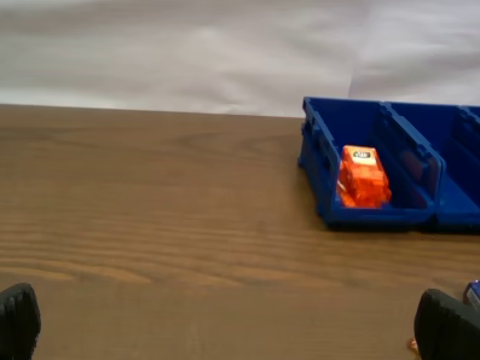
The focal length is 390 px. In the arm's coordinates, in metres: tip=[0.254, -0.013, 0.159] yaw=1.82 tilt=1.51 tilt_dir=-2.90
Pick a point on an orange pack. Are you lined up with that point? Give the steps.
Orange pack: at (363, 179)
Going straight down, the gripper lands: below the image
Error right in the image ≈ 0.136 m
Error up in the image ≈ 0.278 m
Image right, in the arm's axes = (cos(yaw), sin(yaw)) = (cos(1.82), sin(1.82)) = (-0.247, 0.969)
Image up, in the arm's axes = (-sin(yaw), cos(yaw)) = (-0.969, -0.247)
Move = error right · image right + error up · image up = 0.136 · (-0.247, 0.969) + 0.278 · (-0.969, -0.247) = (-0.303, 0.063) m
Goal = tip + move = (0.254, -0.013) + (-0.303, 0.063) = (-0.049, 0.050) m
Length of the move = √((-0.303)² + 0.063²) = 0.309 m
Lined up (within 0.02 m)? 0.309 ≥ 0.02, so no
